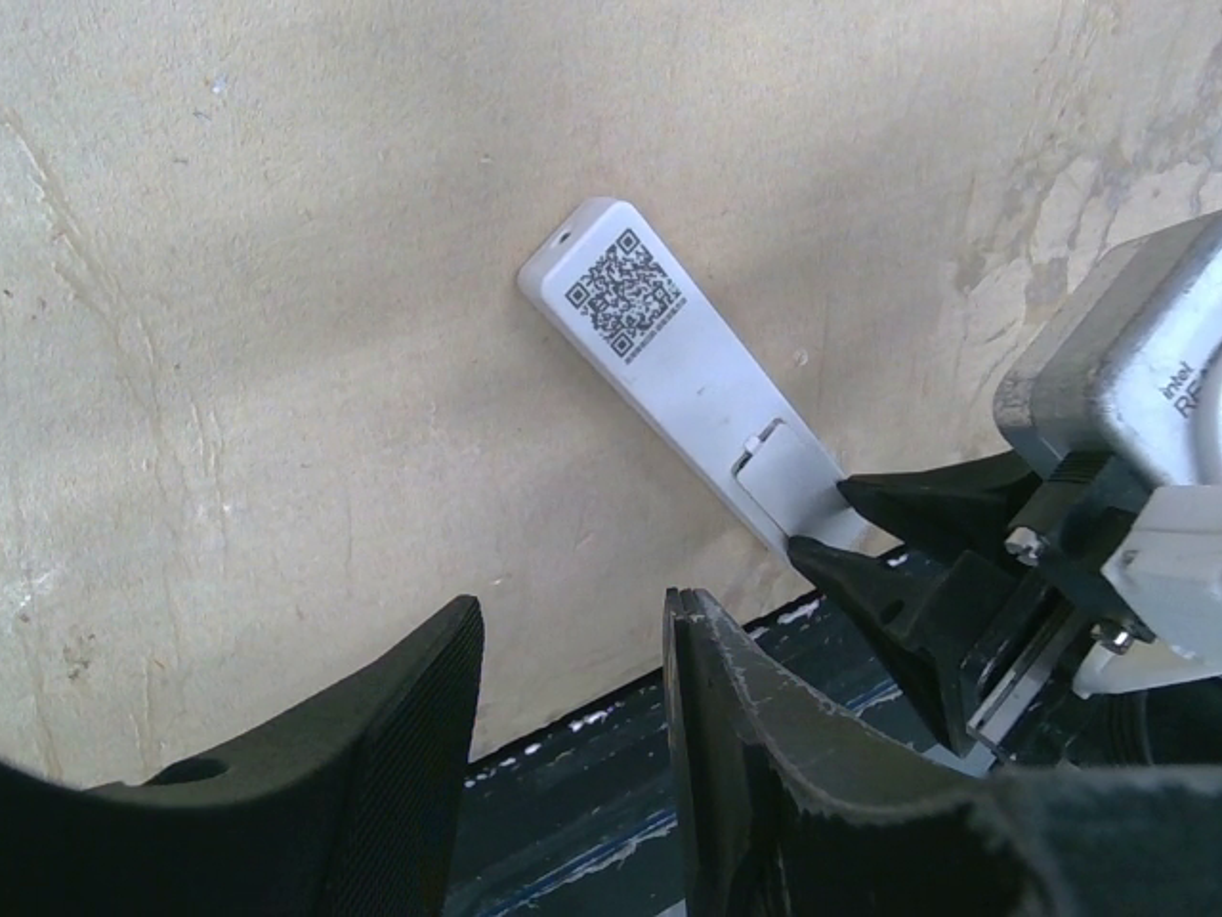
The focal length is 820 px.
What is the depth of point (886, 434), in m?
0.316
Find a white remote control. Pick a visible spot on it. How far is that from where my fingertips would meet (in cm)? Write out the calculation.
Where the fingertips would meet: at (583, 600), depth ≈ 14.8 cm
White remote control: at (606, 281), depth ≈ 21.9 cm
Ahead = object depth − fingertip depth = 21.9 − 14.8 = 7.1 cm
Right of the fingertips ≈ 0.2 cm
Down from the fingertips ≈ -7.3 cm
Straight-line distance = √(ahead² + right² + down²) = √(7.1² + 0.2² + (-7.3)²) = 10.2 cm
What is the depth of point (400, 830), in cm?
8.4
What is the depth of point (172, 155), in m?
0.185
